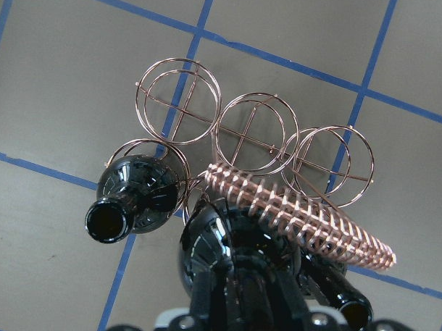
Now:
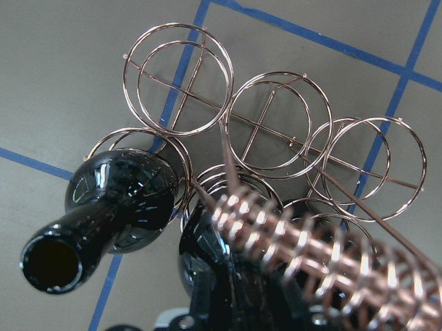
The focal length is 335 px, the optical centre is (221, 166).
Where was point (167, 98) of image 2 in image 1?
[166, 115]
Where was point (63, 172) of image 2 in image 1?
[79, 180]
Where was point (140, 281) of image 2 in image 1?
[146, 273]
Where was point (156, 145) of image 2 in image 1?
[158, 154]
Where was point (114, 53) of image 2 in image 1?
[122, 80]
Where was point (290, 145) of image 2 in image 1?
[271, 152]
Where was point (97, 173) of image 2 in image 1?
[120, 173]
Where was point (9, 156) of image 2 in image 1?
[32, 167]
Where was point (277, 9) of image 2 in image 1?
[255, 42]
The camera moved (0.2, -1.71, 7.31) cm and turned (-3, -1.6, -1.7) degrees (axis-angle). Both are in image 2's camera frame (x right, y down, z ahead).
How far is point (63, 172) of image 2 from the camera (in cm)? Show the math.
Same point in image 1: (79, 180)
Lens distortion: small
Corrected for the turn = (79, 180) rotated by (3, 1.6, 1.7) degrees = (90, 158)
Shift in x = 90 − 63 = 27 px
Pixels from centre = 90 − 221 = -131 px
Depth = (focal length × move right − pixels from centre × move ahead) / shift = (335 × 0.2 − (-131) × 7.31) / 27 = (67 − (-957.61)) / 27 = 1024.61 / 27 = 37.9 cm
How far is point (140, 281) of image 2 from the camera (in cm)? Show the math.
Same point in image 1: (146, 273)
Lens distortion: small
Corrected for the turn = (146, 273) rotated by (3, 1.6, 1.7) degrees = (154, 251)
Shift in y = 251 − 281 = -30 px
Pixels from centre = 251 − 166 = 85 px
Depth = (focal length × move down − pixels from centre × move ahead) / shift = (335 × (-1.71) − 85 × 7.31) / (-30) = (-572.85 − 621.35) / (-30) = -1194.2 / (-30) = 39.8 cm
